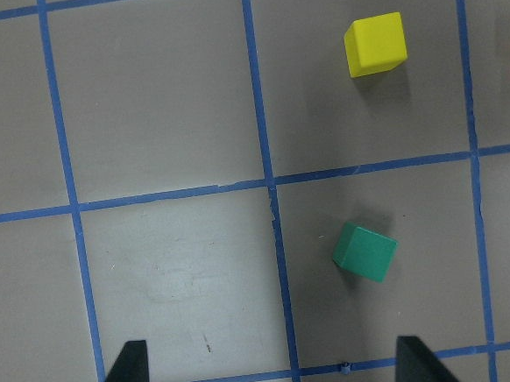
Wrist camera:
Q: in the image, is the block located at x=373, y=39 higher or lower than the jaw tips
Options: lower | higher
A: higher
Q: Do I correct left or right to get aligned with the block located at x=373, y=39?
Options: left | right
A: right
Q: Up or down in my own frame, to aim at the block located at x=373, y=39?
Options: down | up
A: up
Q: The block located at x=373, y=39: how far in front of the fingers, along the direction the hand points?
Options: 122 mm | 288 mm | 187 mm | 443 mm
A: 288 mm
